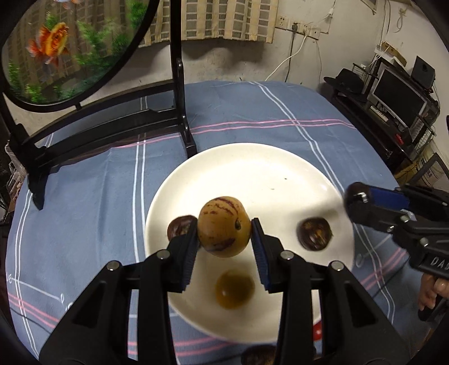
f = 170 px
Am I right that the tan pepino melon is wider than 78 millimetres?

No.

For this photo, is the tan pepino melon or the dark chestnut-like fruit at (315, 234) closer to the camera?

The tan pepino melon.

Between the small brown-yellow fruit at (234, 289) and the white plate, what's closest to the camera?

The small brown-yellow fruit.

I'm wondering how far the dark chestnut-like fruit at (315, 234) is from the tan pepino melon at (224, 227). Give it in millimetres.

138 millimetres.

